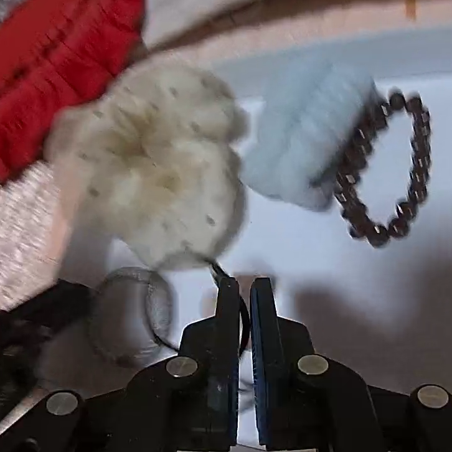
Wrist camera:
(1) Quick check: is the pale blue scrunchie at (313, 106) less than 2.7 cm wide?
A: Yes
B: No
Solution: B
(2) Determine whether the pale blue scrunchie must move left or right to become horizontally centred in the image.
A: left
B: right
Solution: A
